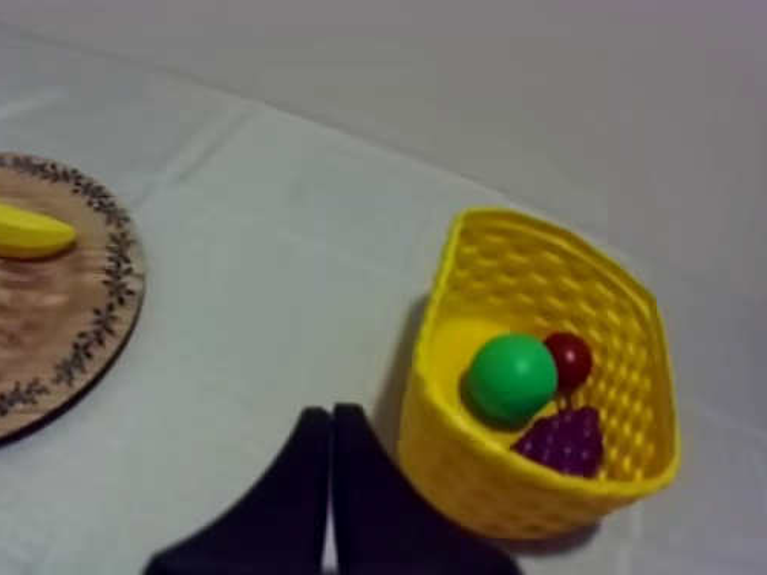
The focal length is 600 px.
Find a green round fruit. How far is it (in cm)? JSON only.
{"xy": [512, 376], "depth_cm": 39.4}
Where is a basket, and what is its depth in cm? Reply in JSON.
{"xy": [467, 461], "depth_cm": 29.1}
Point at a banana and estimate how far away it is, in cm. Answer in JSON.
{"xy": [5, 224], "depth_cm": 37.8}
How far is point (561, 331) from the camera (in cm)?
46.5
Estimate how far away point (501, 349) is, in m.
0.40
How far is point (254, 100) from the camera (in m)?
0.65
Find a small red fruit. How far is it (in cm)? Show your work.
Location: (568, 360)
Endpoints: (563, 331), (578, 388)
Size in the image = √((578 − 563)² + (388 − 331)²) = 59 px
True size ≈ 4.5 cm
Depth = focal length × true size ÷ size in the image = 600 × 4.5 ÷ 59 = 45.8 cm
